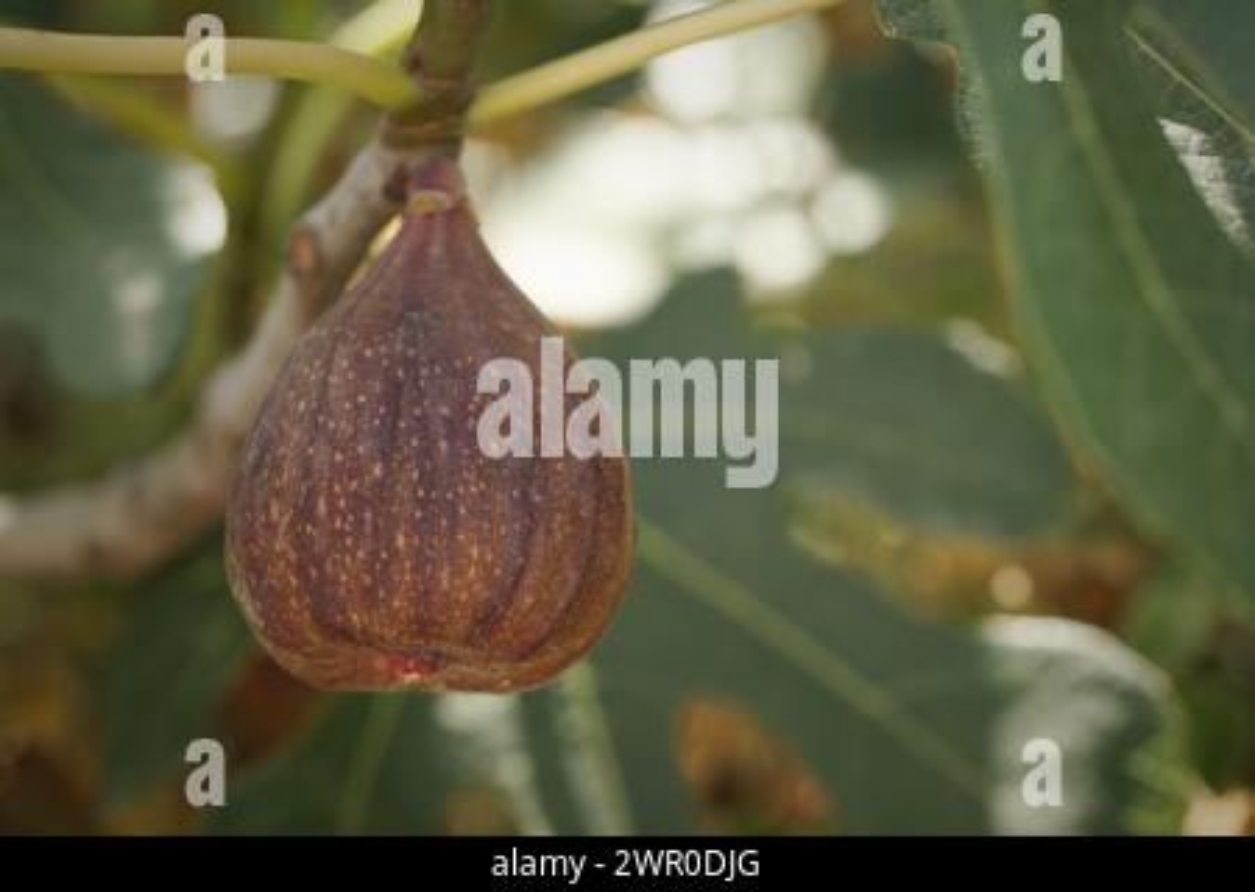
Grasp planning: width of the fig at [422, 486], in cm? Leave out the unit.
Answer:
4.5
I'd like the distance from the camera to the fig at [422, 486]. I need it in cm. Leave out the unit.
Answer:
38.3
